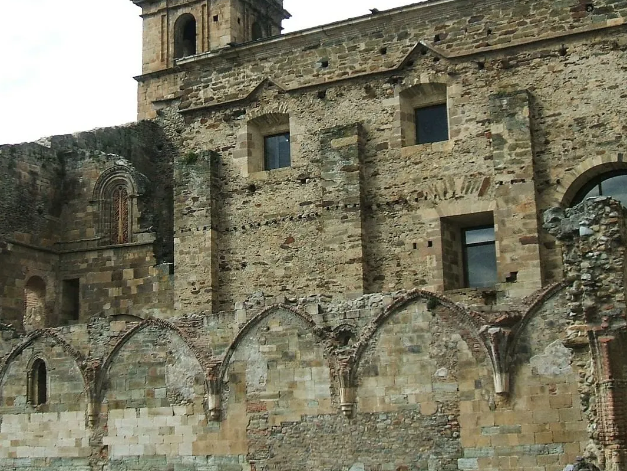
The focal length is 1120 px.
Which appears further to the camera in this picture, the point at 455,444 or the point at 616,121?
the point at 616,121

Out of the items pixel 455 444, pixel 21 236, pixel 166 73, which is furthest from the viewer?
pixel 166 73

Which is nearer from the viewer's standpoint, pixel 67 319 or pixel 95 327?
pixel 95 327

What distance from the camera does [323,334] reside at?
59.8 ft

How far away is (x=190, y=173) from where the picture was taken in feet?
78.3

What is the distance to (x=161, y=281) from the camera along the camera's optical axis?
2451 cm

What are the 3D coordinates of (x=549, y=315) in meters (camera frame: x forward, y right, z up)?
(16.60, 3.45, -1.17)

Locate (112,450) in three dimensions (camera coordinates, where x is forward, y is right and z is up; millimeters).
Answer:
(19651, -3539, -3780)

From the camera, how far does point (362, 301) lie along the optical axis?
18.1 m

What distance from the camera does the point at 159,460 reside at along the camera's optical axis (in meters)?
19.1

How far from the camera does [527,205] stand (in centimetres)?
2070

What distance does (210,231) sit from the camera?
23.3m

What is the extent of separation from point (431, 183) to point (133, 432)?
7391 mm

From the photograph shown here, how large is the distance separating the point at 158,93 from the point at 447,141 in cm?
1515

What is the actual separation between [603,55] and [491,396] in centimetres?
766

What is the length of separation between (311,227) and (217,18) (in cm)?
1484

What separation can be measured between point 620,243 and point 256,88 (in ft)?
40.1

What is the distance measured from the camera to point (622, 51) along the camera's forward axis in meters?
20.9

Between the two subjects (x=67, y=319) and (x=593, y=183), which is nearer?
(x=593, y=183)

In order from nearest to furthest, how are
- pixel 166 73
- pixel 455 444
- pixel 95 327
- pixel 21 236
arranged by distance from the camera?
pixel 455 444
pixel 95 327
pixel 21 236
pixel 166 73

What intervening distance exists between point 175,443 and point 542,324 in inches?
260

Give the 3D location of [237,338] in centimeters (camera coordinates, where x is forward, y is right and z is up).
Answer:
(1895, -128, -174)

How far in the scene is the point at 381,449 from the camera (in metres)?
17.4
